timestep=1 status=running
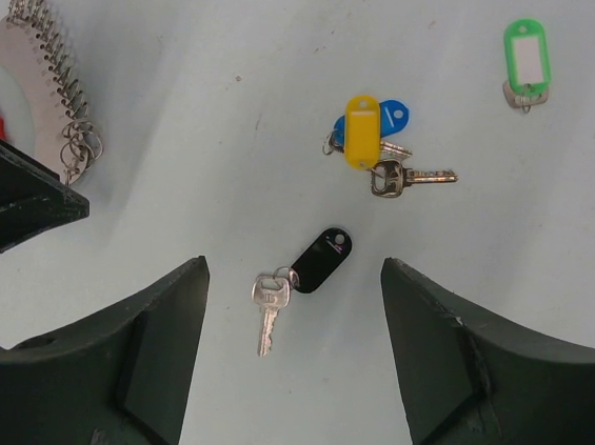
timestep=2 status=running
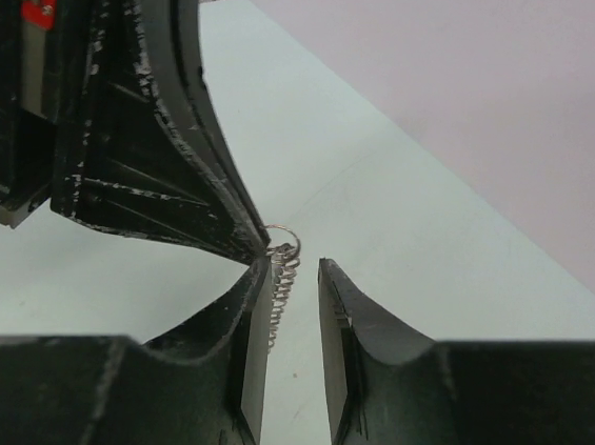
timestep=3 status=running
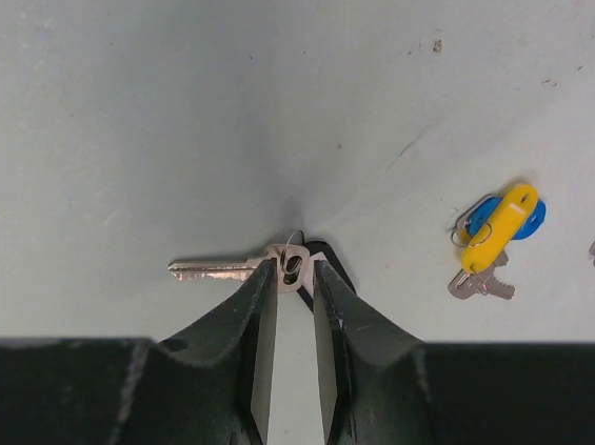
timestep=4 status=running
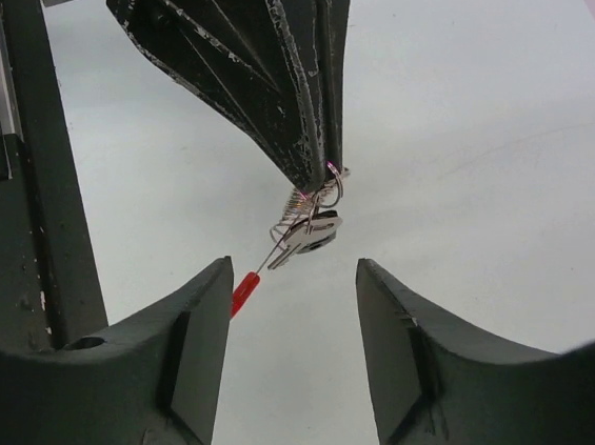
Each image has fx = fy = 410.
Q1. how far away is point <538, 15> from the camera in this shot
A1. Estimated at 21.7 inches.

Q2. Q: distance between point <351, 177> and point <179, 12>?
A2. It comes to 12.5 inches.

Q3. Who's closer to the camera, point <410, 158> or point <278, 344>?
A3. Point <278, 344>, it seems.

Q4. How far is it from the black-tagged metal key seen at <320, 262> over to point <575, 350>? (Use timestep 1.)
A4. My estimate is 7.6 inches.

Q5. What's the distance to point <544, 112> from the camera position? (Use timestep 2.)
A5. It's 21.8 inches away.

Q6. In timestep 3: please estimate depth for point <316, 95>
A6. 5.2 inches or so.

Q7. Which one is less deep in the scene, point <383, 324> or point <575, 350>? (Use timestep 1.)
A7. That's point <575, 350>.

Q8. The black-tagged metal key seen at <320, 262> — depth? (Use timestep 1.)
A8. Roughly 10.3 inches from the viewpoint.

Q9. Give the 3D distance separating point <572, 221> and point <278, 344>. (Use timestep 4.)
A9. Around 14.4 inches.

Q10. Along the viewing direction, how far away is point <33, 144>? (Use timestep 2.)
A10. Looks like 5.6 inches.

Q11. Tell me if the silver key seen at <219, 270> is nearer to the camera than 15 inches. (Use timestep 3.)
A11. Yep.

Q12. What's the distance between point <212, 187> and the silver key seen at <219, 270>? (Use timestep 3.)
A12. About 1.4 inches, straight-line.

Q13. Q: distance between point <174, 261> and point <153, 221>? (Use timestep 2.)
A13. Around 11.1 inches, point to point.

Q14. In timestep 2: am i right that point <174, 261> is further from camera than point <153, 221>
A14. Yep.

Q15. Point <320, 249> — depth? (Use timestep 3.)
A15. Point <320, 249> sits about 6.5 inches away.

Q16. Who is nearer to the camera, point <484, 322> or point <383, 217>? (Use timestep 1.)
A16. Point <484, 322>.

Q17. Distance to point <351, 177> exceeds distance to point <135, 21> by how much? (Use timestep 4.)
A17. 11.6 inches more distance.

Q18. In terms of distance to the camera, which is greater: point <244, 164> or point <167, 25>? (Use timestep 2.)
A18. Point <244, 164> sits farther back.

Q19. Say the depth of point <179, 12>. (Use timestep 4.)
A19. That's 4.5 inches.

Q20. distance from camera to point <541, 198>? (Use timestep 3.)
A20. It's roughly 7.8 inches from the lens.

